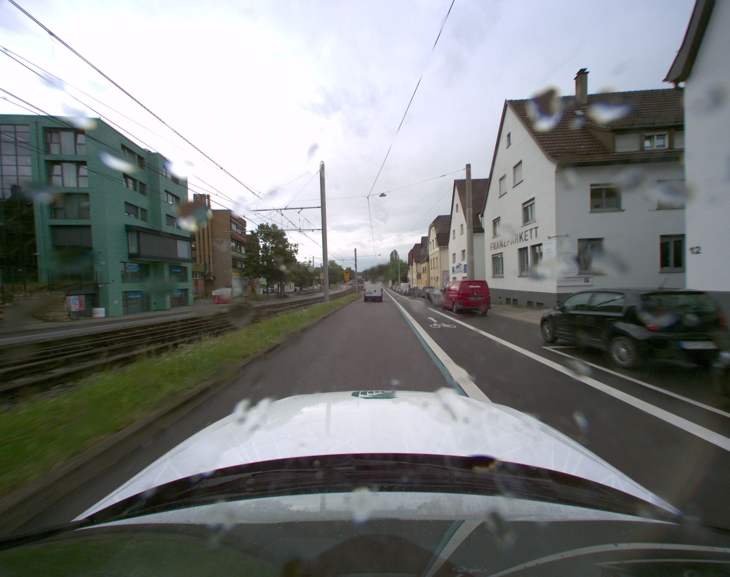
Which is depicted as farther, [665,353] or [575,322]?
[575,322]

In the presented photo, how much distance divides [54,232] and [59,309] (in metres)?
12.7

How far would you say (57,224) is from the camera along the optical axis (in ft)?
81.1

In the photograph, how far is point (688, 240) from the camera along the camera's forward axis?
801cm

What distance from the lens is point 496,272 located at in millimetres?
22968

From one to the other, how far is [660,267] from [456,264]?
20131mm

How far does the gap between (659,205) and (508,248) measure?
753cm

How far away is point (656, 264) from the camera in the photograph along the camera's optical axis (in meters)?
13.8

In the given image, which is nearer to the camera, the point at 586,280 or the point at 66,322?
the point at 586,280

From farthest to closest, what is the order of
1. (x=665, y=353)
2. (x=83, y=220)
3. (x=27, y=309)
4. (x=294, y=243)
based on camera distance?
1. (x=294, y=243)
2. (x=83, y=220)
3. (x=27, y=309)
4. (x=665, y=353)

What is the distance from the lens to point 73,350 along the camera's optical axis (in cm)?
725

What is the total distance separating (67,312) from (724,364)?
2885cm

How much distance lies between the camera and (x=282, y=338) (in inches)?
312

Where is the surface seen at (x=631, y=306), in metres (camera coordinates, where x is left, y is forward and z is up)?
(-4.75, 4.97, -0.34)

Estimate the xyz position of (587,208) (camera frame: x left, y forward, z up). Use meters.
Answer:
(-11.11, 13.93, 3.97)

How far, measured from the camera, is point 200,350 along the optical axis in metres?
5.37

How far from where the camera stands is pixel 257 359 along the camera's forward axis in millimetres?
5627

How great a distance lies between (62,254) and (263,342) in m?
31.2

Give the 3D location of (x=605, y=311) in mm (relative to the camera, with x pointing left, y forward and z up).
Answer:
(-4769, 5525, -489)

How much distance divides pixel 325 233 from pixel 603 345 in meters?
17.2

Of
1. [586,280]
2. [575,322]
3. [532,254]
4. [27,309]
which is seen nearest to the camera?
[575,322]

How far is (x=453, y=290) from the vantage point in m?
16.3
